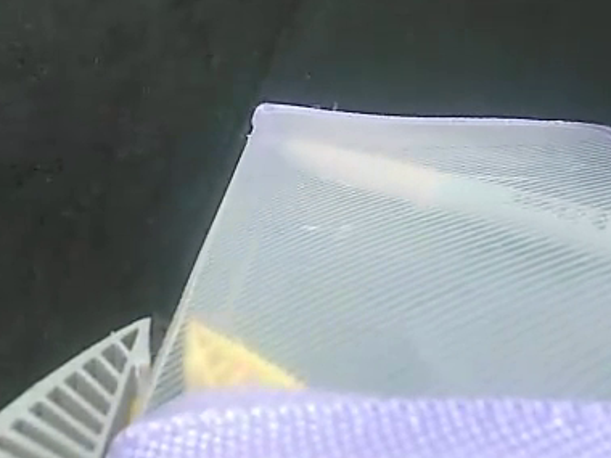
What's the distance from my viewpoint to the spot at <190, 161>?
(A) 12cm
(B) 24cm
(B)
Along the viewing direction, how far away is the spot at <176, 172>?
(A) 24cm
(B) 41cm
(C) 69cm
(A)
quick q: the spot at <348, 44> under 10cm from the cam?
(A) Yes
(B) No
(B)
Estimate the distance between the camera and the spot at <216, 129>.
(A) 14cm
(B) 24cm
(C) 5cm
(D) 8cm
(B)
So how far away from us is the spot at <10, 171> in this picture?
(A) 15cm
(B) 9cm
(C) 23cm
(C)
